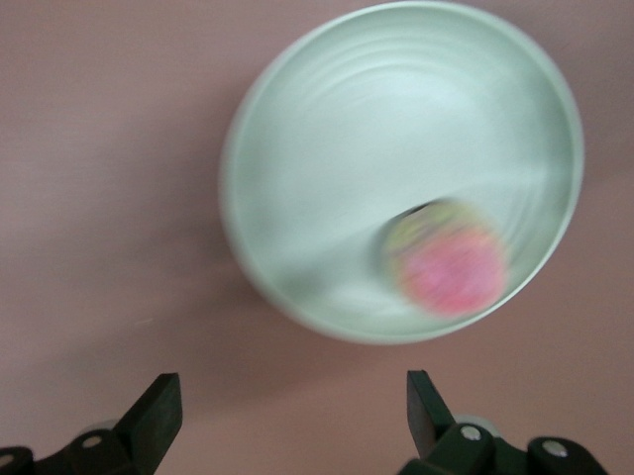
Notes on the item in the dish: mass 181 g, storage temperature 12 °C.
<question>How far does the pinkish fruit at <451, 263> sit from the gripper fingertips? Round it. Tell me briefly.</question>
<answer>Something like 12 centimeters.</answer>
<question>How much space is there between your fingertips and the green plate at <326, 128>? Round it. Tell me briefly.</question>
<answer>15 centimeters in a straight line.</answer>
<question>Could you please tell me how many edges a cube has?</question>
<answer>Twelve edges</answer>
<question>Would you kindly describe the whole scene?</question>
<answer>A pale green round dish sits on a pinkish-brown surface, holding a rounded object that is pink on one side and yellowish-green on the other. Two black gripper fingers reach in from the bottom edge of the view.</answer>
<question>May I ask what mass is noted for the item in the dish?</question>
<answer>181 g</answer>
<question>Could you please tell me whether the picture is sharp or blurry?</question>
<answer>Blurry, as if from motion</answer>
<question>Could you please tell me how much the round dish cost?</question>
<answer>I'm sorry, but the photo can't tell me the dish's price.</answer>
